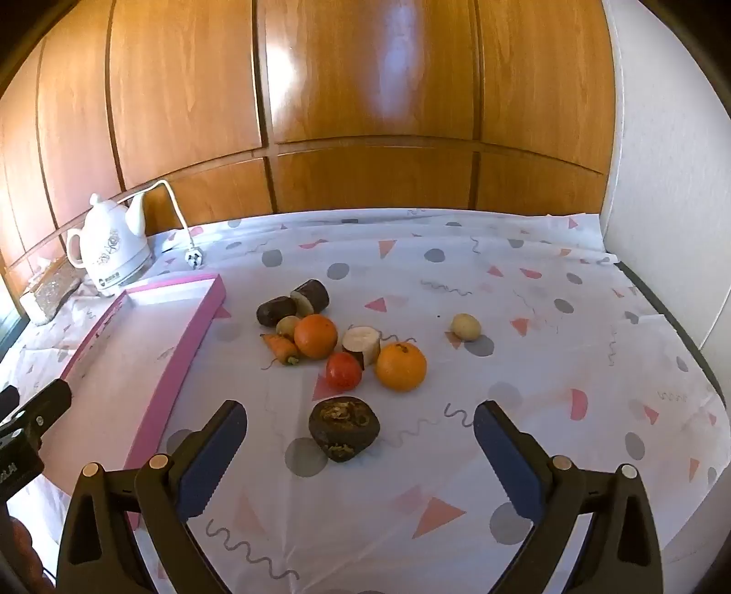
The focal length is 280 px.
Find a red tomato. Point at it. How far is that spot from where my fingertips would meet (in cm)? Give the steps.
Where the fingertips would meet: pixel (362, 395), depth ≈ 12.9 cm
Red tomato: pixel (343, 374), depth ≈ 21.3 cm
Ahead = object depth − fingertip depth = 21.3 − 12.9 = 8.4 cm
Right of the fingertips ≈ -1.3 cm
Down from the fingertips ≈ 0.6 cm
Distance = √(ahead² + right² + down²) = √(8.4² + (-1.3)² + 0.6²) = 8.5 cm
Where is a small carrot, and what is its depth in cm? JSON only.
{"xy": [283, 347], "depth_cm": 23.8}
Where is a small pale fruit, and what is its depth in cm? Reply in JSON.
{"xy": [465, 324], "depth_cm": 25.5}
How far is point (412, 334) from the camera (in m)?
0.271
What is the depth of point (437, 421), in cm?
19.4
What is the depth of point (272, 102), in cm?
36.1
